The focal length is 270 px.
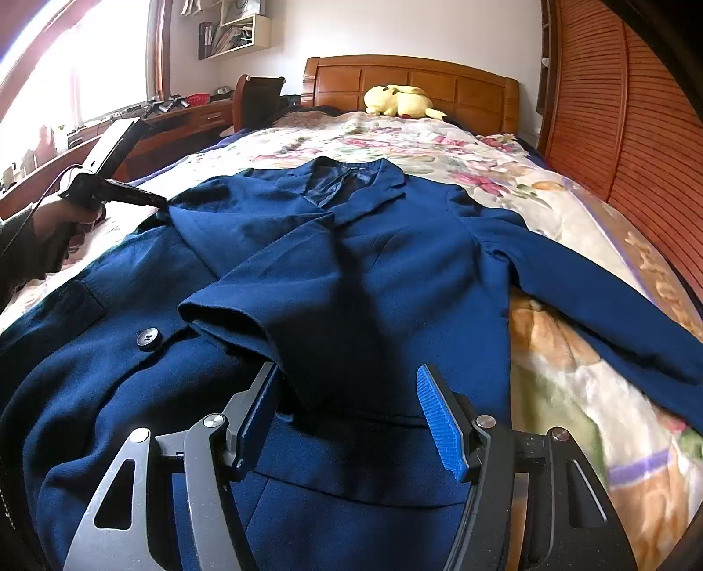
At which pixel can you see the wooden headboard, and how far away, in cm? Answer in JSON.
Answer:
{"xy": [413, 79], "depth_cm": 129.4}

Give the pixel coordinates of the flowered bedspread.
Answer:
(440, 145)

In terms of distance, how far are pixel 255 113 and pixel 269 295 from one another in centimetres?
149.9

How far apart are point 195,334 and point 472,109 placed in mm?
1844

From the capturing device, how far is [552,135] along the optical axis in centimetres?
95.1

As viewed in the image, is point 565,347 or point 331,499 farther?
point 565,347

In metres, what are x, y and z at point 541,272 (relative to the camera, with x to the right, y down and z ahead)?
(0.166, -0.024, 0.206)

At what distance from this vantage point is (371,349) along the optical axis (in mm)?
169

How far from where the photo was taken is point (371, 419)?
13.5 centimetres

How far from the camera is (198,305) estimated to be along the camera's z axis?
136 millimetres

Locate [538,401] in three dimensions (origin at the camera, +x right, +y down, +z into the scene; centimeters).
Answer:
(12.7, 7.0, 15.0)

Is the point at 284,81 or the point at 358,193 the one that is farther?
the point at 284,81

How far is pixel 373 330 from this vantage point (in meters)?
0.181

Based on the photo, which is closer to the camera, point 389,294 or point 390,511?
point 390,511

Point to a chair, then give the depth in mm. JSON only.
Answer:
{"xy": [259, 97], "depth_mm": 1120}

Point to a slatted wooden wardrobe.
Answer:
(615, 132)

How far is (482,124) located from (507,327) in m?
1.721

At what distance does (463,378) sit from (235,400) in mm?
130

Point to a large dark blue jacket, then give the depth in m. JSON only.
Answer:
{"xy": [374, 264], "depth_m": 0.235}

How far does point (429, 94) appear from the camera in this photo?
131.7 centimetres

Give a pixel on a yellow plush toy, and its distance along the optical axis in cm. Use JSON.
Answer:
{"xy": [400, 101], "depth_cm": 121.0}

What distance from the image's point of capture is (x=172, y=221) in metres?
0.274

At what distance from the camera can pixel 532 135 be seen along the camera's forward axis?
1.291 meters
